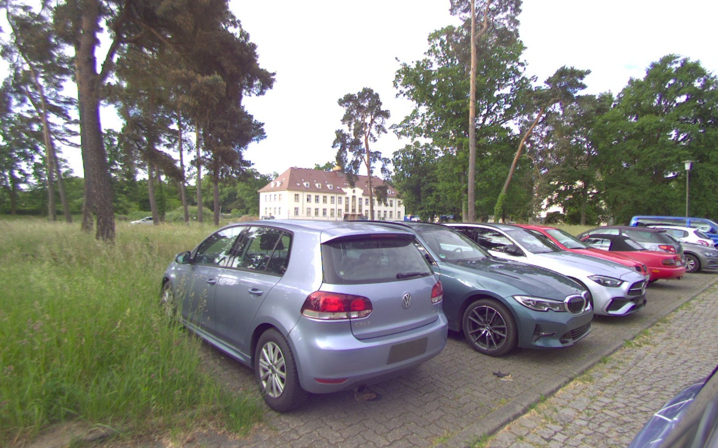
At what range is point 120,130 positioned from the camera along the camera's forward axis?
10.3 meters

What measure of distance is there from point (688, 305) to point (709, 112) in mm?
69138

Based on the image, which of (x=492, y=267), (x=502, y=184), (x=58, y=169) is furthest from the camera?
(x=502, y=184)

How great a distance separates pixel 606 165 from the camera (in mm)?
61562

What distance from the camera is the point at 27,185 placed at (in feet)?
255

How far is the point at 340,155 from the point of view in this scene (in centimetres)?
5948

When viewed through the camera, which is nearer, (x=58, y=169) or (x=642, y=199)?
(x=58, y=169)

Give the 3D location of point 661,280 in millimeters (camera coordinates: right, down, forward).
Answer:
(7311, 1318, 9682)

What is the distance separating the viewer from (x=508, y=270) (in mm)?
4878

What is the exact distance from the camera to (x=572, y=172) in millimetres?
55439

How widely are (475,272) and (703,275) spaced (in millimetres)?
11560

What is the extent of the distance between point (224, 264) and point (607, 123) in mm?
61487

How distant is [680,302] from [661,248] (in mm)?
2780

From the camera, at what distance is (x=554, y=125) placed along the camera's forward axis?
46.3m

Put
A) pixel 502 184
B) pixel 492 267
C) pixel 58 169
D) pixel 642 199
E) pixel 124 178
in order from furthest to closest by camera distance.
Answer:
pixel 642 199, pixel 502 184, pixel 124 178, pixel 58 169, pixel 492 267

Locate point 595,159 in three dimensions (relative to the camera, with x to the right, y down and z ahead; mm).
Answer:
(35533, -9422, 59977)

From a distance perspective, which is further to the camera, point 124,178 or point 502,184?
point 502,184

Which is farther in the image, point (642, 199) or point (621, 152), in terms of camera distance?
point (642, 199)

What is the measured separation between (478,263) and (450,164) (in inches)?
1918

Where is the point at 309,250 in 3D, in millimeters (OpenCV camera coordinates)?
(-403, 205, 3183)

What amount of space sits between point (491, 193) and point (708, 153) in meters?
37.5

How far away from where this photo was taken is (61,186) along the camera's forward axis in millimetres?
35297

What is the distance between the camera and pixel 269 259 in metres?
3.49
